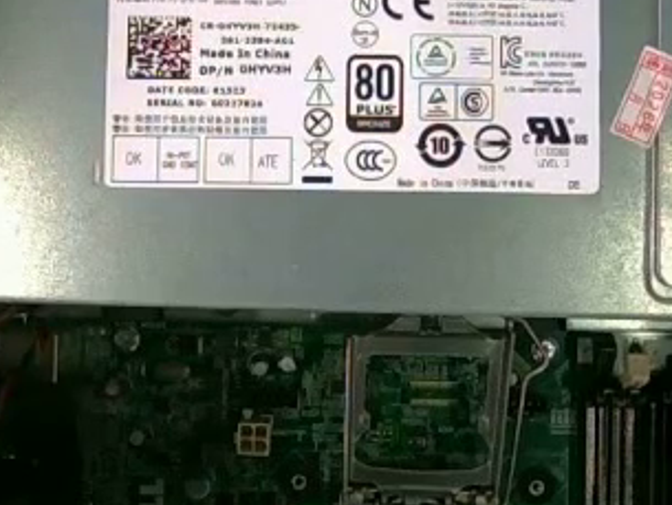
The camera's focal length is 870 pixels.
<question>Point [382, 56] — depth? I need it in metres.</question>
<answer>Close to 0.138 metres.</answer>
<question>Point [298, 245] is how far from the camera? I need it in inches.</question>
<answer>It's roughly 5.4 inches from the lens.</answer>
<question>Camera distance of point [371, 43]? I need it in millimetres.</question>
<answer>I'd estimate 138 millimetres.</answer>
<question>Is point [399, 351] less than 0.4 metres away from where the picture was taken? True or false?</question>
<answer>true</answer>
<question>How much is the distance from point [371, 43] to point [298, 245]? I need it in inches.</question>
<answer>Approximately 1.3 inches.</answer>
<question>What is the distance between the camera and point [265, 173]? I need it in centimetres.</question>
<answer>The camera is 13.7 centimetres from point [265, 173].</answer>
